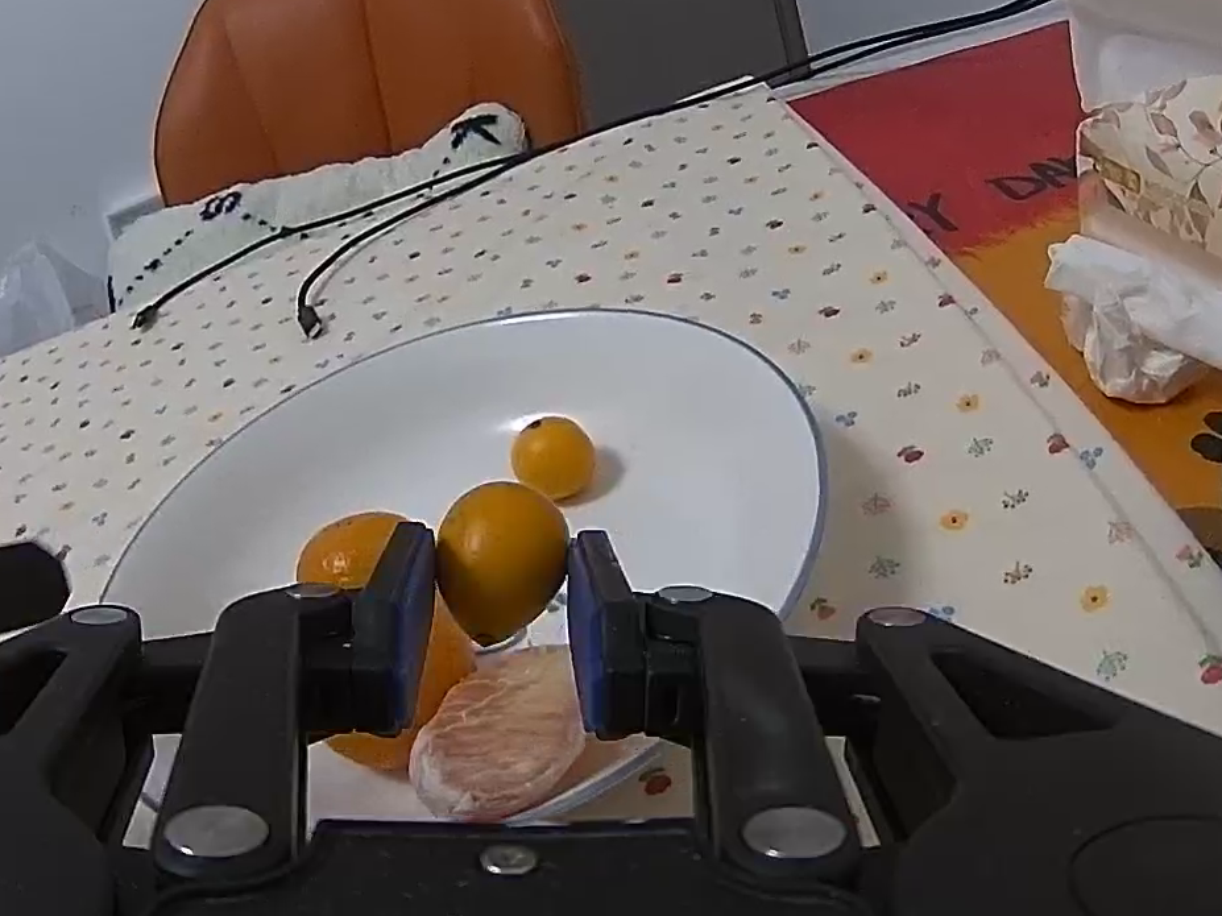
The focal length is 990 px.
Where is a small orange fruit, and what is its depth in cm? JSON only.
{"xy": [549, 456], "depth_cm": 28.3}
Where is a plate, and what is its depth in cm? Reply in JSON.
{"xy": [711, 451], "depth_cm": 26.6}
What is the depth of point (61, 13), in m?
1.60
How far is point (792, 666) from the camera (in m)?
0.08
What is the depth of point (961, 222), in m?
0.37
